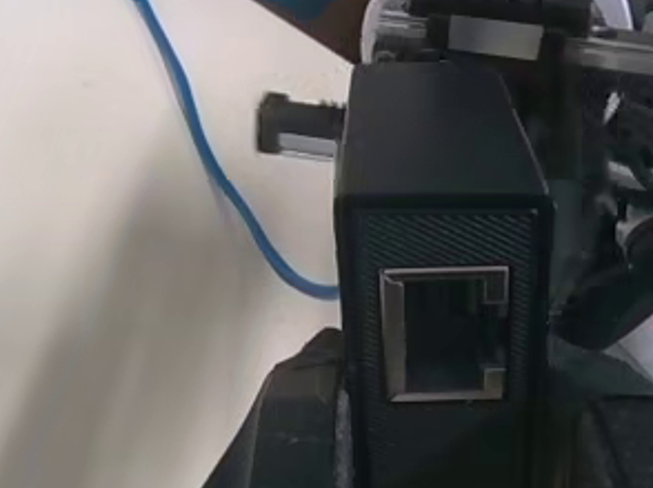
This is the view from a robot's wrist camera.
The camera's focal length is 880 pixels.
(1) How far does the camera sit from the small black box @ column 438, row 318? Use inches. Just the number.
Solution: 3.3
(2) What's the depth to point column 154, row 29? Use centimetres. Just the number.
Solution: 49.4
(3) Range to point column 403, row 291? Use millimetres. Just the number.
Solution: 83
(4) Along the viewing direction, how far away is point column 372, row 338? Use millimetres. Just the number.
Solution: 84
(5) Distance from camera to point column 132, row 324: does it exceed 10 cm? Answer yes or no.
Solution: yes
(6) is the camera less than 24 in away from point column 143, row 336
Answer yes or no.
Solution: yes
